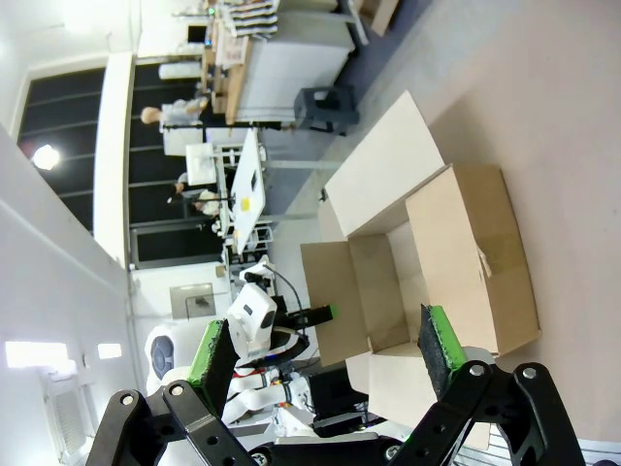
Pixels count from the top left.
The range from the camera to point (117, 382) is 3.575 m.
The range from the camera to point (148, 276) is 5.075 m.
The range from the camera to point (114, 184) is 4.813 m.
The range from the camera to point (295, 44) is 2.079 m.
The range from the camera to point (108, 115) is 4.854 m.
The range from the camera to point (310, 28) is 2.126 m.
